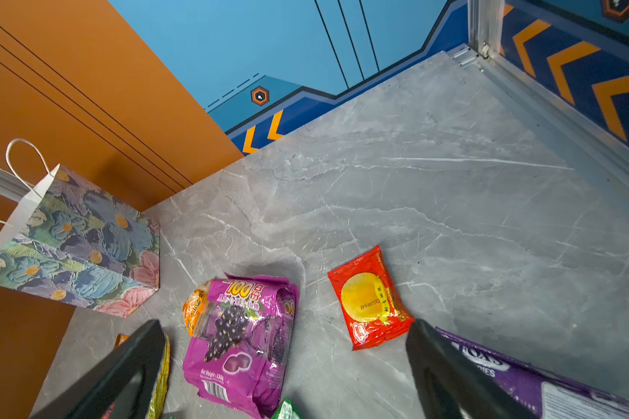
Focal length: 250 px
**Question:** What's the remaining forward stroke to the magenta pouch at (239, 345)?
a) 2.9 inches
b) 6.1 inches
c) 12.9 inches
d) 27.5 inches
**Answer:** b

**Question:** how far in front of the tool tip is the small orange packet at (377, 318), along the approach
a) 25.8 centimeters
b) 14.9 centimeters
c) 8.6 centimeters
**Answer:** b

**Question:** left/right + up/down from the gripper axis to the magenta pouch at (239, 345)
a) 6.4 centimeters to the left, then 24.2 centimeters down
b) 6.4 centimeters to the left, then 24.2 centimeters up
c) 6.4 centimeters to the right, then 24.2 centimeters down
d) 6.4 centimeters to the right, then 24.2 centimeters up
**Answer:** a

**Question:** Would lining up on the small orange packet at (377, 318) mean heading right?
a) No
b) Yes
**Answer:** b

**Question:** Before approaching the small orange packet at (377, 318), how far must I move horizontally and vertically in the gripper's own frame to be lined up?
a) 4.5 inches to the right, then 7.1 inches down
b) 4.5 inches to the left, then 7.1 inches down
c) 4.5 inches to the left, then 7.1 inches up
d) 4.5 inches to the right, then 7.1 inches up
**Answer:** a

